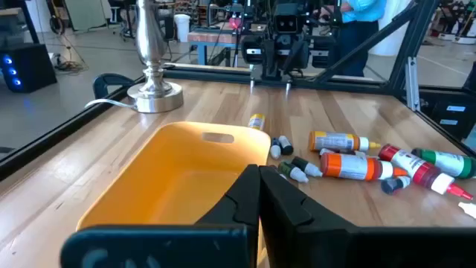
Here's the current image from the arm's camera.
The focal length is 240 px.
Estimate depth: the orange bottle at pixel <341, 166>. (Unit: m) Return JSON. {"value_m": 0.348}
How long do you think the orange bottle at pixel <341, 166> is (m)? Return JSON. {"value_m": 0.128}
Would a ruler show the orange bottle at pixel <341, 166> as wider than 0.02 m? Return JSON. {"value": true}
